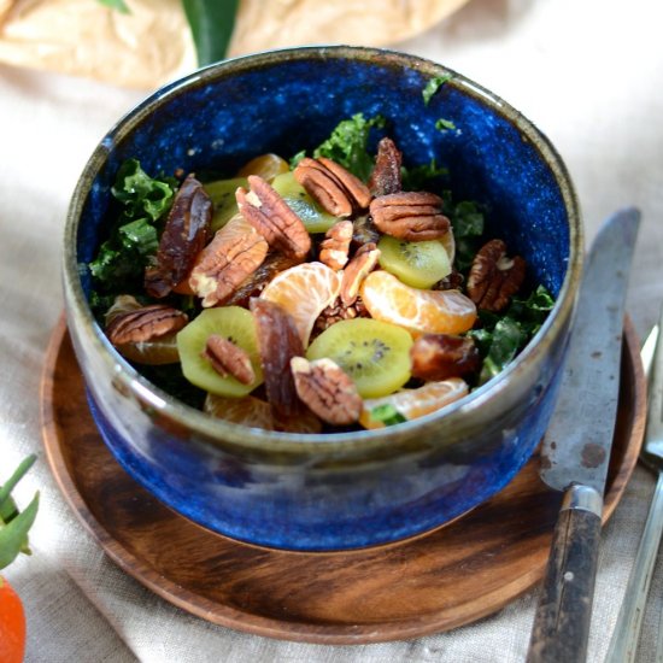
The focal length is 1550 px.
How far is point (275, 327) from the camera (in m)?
0.463
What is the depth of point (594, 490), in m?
0.484
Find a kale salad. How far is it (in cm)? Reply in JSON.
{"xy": [312, 286], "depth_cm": 48.5}
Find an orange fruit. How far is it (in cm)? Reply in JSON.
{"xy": [416, 306], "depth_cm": 48.0}
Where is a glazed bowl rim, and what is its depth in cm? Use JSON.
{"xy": [316, 440], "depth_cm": 42.0}
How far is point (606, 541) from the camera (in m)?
0.511
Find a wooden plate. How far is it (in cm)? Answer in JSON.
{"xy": [316, 581], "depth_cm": 47.8}
